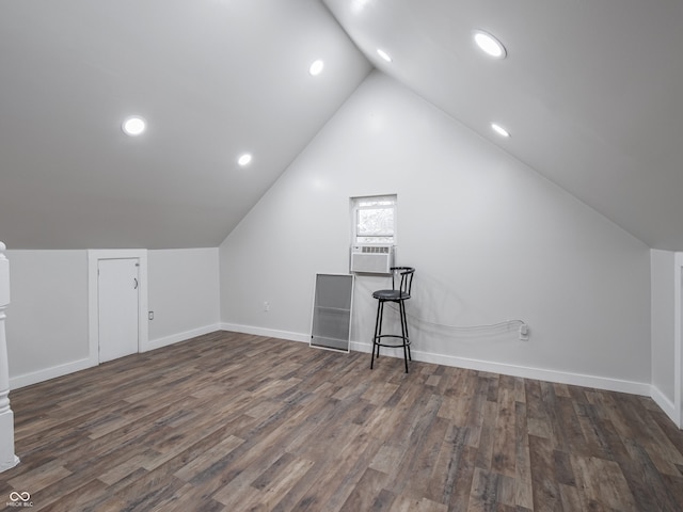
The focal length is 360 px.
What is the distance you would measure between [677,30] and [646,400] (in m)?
3.23

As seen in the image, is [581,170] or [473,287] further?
[473,287]

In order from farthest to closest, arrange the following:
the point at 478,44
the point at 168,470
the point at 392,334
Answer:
1. the point at 392,334
2. the point at 168,470
3. the point at 478,44

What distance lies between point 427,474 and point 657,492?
1.18 meters

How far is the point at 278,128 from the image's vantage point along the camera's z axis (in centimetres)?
395

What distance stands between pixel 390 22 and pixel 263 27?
1.08m

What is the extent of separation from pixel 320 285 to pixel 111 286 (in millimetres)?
2346

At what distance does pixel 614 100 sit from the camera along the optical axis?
1309 millimetres

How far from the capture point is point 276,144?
4.17 metres

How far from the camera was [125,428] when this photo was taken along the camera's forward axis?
2.59 m

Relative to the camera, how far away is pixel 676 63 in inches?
36.7

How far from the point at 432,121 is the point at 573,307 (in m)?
2.28

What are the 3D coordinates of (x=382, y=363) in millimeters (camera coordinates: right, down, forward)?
(444, 1159, 3918)

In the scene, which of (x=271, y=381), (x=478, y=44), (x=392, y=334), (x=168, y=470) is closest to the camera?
(x=478, y=44)

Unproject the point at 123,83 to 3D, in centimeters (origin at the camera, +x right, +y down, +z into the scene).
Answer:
(-150, -118, 249)

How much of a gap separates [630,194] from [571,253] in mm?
1259

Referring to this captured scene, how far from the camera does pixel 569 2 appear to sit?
996 millimetres

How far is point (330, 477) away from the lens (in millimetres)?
2037

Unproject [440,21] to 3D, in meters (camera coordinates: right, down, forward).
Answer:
(0.49, -1.16, 1.79)

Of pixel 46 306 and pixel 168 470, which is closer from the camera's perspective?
pixel 168 470

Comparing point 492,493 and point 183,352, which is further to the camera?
point 183,352

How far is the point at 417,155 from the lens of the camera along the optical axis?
12.9 feet

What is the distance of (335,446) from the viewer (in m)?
2.35
